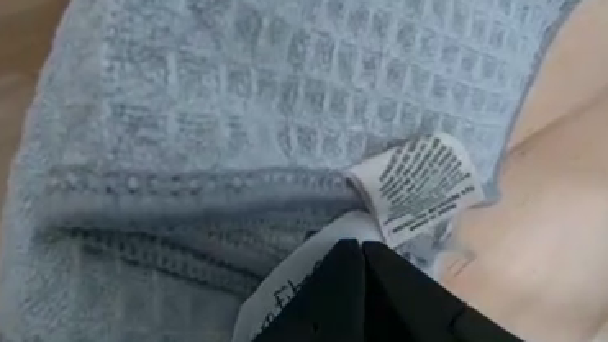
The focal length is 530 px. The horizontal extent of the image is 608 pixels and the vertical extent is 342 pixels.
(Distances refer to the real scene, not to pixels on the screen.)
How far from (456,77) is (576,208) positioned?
110mm

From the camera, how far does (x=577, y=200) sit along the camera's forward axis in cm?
20.8

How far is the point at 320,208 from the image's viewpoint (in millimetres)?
114

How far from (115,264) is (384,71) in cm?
6.9

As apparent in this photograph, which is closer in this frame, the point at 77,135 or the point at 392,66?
the point at 77,135

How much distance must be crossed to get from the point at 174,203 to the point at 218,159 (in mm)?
11

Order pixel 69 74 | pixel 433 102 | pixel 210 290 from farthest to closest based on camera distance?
pixel 433 102, pixel 210 290, pixel 69 74

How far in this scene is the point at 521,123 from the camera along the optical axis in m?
0.168

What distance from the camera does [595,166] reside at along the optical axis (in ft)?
0.690

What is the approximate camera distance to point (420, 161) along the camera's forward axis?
0.126m

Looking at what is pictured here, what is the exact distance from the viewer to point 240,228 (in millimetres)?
105

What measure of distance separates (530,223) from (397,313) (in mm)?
134

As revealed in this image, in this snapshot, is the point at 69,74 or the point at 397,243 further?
the point at 397,243

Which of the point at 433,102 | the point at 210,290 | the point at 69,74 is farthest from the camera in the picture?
the point at 433,102

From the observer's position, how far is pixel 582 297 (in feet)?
0.788

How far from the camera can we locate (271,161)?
10.5 centimetres

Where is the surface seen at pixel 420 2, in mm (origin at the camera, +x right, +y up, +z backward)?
(27, 39, -121)

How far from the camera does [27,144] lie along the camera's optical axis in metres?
0.082

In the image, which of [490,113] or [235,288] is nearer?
[235,288]

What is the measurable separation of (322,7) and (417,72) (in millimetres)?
33

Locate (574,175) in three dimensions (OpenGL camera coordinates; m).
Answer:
(0.104, -0.002, -0.201)

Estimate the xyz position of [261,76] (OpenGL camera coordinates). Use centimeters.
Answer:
(-0.8, 1.8, -10.1)
